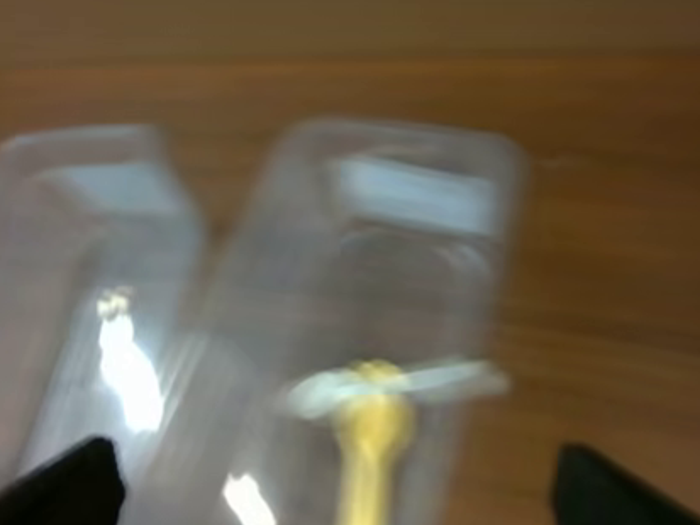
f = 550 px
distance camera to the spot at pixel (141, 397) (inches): 14.9
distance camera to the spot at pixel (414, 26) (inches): 17.6
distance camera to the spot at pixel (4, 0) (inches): 20.2
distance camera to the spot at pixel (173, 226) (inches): 17.4
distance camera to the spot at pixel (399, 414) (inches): 13.2
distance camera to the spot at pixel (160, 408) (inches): 14.6
